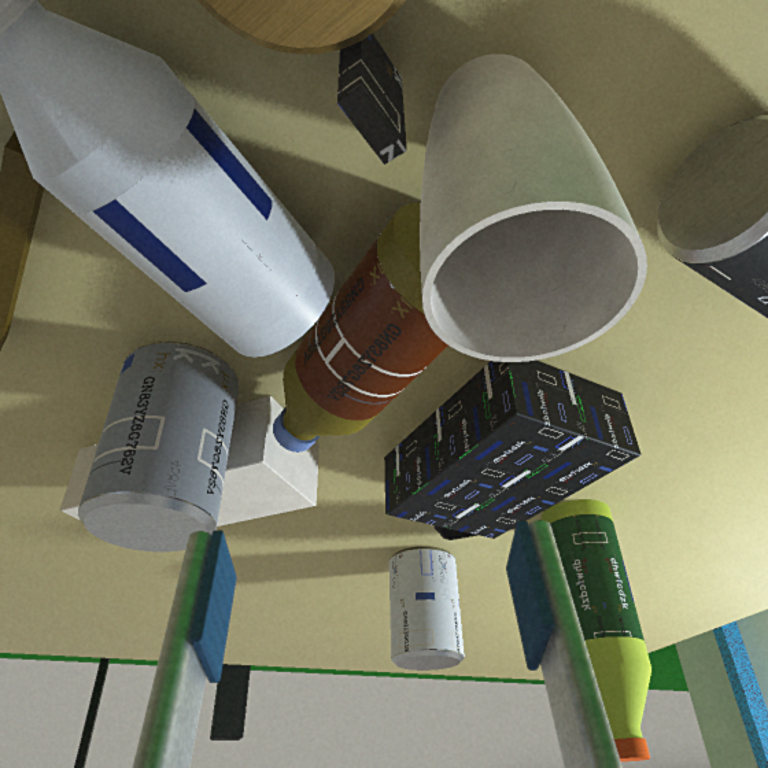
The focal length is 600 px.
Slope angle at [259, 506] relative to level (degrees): 0°
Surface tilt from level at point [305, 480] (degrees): 90°
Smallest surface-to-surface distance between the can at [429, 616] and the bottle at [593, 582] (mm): 111 millimeters
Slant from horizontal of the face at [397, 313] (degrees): 30°
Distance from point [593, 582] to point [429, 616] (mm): 169 millimeters
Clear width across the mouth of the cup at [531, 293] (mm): 65 millimeters
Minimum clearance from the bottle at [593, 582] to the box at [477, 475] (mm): 84 millimeters
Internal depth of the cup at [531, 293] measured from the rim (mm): 108 millimeters
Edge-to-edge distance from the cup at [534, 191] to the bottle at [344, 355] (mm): 20 millimeters
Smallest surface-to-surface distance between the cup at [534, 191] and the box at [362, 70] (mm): 9 millimeters
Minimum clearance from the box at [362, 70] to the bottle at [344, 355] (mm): 46 millimeters
